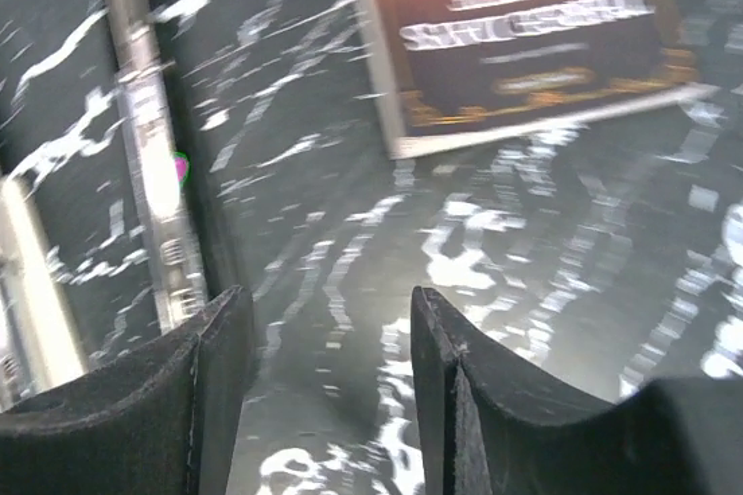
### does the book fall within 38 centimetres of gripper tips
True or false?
true

